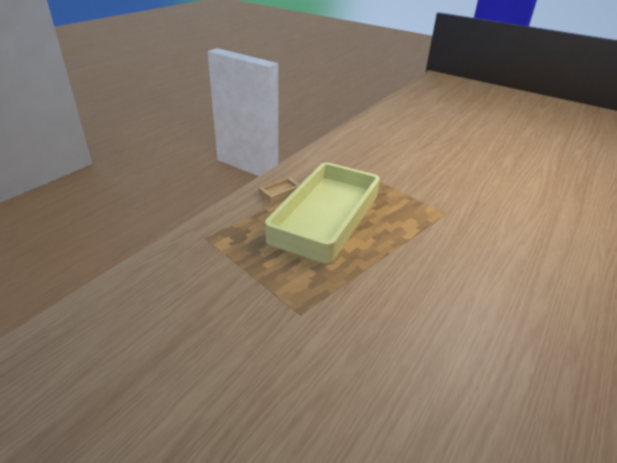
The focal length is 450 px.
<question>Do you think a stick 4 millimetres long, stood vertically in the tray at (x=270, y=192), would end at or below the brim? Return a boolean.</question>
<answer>True</answer>
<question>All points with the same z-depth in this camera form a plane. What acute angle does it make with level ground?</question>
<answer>53°</answer>
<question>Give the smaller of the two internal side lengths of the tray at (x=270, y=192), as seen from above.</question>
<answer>29 millimetres</answer>
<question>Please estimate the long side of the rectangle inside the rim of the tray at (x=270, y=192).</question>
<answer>60 millimetres</answer>
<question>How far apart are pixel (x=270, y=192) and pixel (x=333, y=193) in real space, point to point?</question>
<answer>121 millimetres</answer>
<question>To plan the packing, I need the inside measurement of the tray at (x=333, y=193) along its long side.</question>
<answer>230 millimetres</answer>
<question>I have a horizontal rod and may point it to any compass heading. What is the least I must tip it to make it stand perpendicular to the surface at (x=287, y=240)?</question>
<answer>0°</answer>
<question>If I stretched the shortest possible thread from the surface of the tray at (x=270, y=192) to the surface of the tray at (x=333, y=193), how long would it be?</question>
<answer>16 millimetres</answer>
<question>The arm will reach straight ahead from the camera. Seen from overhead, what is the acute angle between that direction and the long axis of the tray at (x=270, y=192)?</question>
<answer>50°</answer>
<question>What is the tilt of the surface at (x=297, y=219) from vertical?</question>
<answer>90°</answer>
